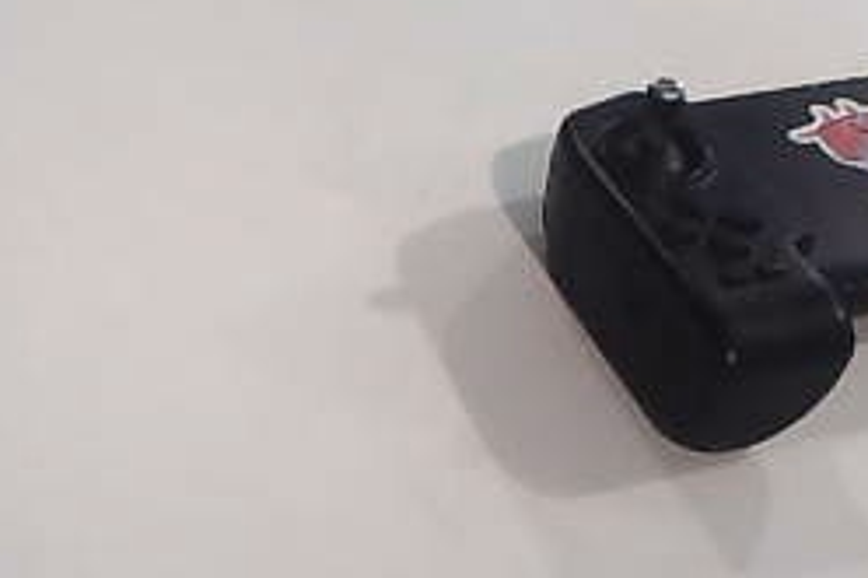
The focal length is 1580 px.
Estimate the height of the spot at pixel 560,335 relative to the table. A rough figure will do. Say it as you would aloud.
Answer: zero inches
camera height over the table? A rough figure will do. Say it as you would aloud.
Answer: eleven inches
